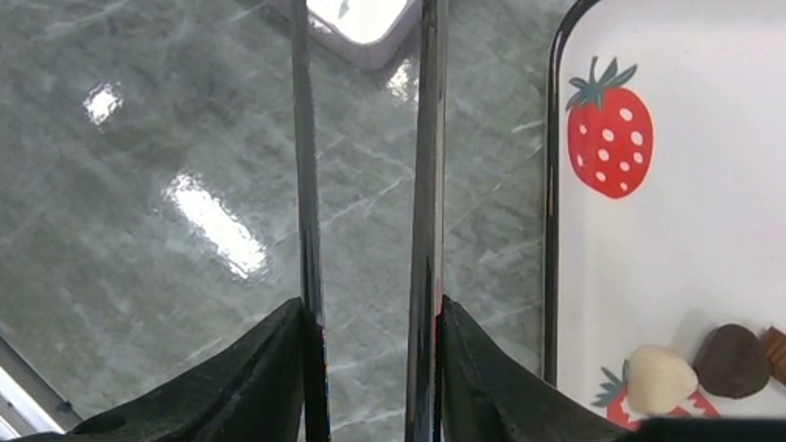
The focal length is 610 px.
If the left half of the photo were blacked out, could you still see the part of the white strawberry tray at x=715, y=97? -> Yes
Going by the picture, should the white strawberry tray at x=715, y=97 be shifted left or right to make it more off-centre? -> Right
